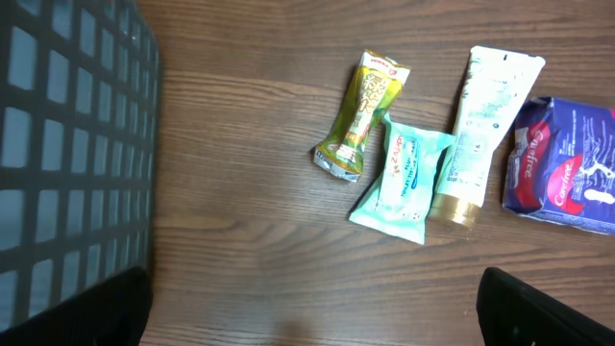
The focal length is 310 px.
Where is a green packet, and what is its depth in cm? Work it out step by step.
Position in the image: (391, 210)
Endpoints: (386, 232), (420, 130)
Apparent size = sqrt((420 - 386)^2 + (232 - 130)^2) = 108 px
Real size: about 11.7 cm
Depth = focal length * real size / apparent size = 310 * 11.7 / 108 = 33.6 cm
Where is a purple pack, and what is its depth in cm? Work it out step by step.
Position in the image: (560, 174)
Endpoints: (557, 222), (578, 103)
Apparent size = sqrt((578 - 557)^2 + (222 - 103)^2) = 121 px
Real size: about 12.5 cm
Depth = focal length * real size / apparent size = 310 * 12.5 / 121 = 32.0 cm
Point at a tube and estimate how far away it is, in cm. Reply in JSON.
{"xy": [503, 71], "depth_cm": 35.1}
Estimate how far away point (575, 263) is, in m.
0.363
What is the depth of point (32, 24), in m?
0.145
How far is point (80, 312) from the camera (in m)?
0.067
